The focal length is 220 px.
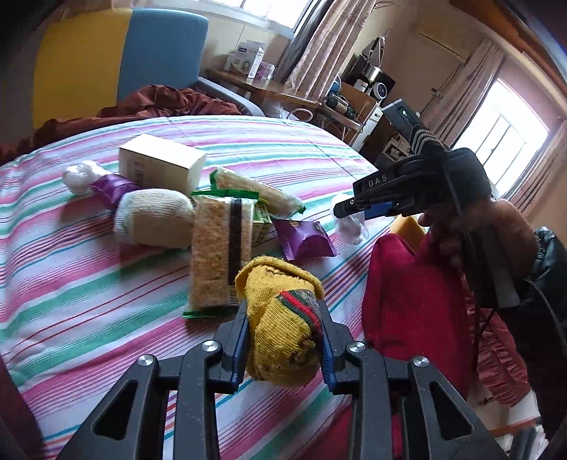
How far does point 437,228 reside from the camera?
0.532ft

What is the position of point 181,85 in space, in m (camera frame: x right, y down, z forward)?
(-0.433, -0.704, 0.673)

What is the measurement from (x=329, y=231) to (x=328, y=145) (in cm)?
40.9

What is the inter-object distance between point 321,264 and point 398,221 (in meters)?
0.215

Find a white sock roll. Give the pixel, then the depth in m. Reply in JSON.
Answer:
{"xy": [151, 218], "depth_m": 0.156}

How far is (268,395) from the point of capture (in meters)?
0.135

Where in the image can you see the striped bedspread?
[88,283]

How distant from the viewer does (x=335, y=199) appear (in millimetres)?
294

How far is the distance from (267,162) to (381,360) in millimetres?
361

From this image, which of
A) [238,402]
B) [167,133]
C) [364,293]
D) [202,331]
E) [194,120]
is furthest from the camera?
[194,120]

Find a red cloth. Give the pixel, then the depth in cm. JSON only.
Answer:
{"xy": [408, 290], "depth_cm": 16.7}

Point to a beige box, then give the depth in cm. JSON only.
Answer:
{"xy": [158, 162], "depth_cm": 18.7}

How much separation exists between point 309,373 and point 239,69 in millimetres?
1382

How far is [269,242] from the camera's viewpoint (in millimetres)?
237

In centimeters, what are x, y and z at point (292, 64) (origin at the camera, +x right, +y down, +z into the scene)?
(8.3, -136.3, 119.9)

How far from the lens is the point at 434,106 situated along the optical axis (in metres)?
1.771

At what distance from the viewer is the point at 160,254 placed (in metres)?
0.176

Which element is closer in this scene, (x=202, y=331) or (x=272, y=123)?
(x=202, y=331)

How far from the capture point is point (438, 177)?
132 millimetres

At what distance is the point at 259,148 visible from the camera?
15.39 inches

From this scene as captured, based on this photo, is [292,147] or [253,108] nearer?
[292,147]

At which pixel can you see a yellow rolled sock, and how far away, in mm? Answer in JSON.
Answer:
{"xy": [283, 318], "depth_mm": 94}
